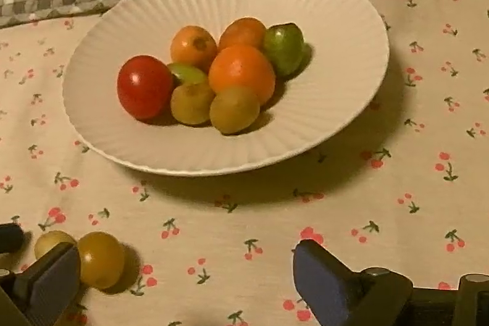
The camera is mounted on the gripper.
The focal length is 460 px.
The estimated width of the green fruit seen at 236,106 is 2.9 cm.
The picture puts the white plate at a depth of 28.9 cm.
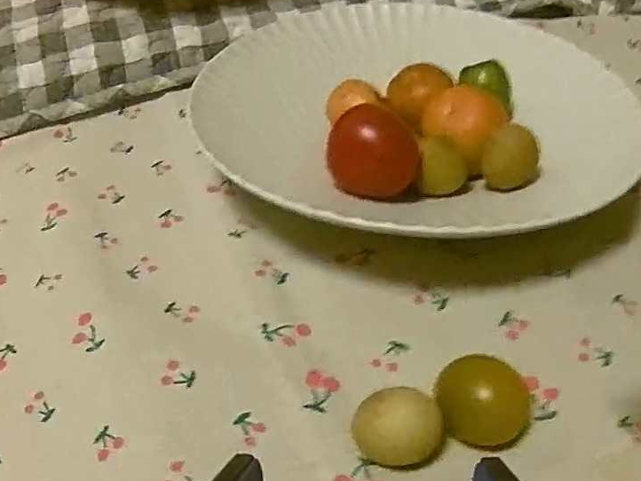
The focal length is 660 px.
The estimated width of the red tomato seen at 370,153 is 3.7 cm.
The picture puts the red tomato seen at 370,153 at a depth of 25.0 cm.
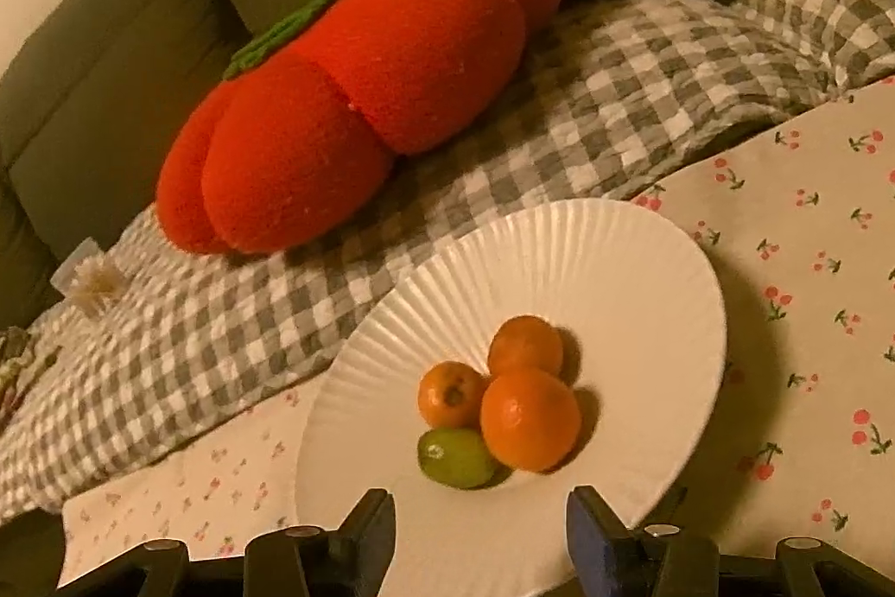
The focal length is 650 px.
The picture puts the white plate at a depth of 29.0 cm.
